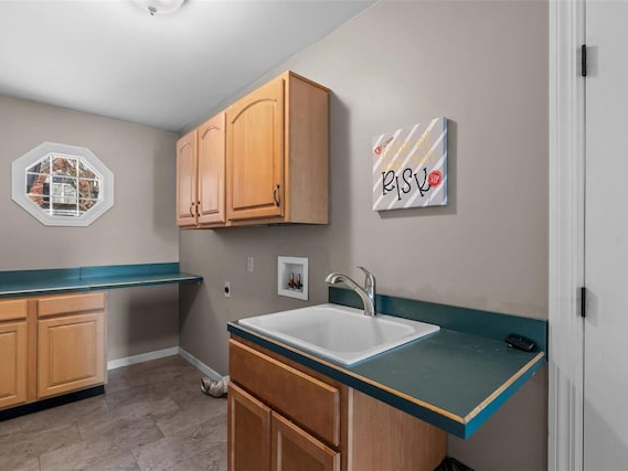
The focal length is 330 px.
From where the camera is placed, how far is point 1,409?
2.24 meters

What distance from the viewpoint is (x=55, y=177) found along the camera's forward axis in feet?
9.56

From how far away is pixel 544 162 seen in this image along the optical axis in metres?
1.09

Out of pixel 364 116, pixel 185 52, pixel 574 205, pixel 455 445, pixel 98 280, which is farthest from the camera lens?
pixel 98 280

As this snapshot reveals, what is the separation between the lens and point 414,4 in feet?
4.80

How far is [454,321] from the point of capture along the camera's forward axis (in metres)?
1.30

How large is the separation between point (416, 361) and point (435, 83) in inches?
43.7

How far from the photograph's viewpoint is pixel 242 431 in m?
1.38

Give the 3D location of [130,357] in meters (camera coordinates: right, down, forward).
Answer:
(-1.81, 1.21, 3.27)

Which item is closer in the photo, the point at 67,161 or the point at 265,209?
the point at 265,209

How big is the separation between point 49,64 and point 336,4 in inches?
76.7

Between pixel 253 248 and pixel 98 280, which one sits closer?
pixel 253 248

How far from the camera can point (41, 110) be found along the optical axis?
2.83 m

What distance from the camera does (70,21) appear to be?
1.76 meters

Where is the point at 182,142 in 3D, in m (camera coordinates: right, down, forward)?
(-1.07, -0.75, 2.69)

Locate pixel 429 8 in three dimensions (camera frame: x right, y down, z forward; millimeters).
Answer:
(496, -972, 1409)

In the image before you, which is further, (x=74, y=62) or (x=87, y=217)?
(x=87, y=217)

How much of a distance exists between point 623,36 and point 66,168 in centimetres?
372

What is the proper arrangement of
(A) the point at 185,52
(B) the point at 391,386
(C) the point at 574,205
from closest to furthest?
(B) the point at 391,386
(C) the point at 574,205
(A) the point at 185,52

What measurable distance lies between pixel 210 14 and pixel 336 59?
0.69 metres

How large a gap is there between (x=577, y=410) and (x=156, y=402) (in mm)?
2624

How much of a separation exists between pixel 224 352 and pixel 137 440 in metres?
0.84

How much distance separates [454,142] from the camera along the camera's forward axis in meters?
1.32
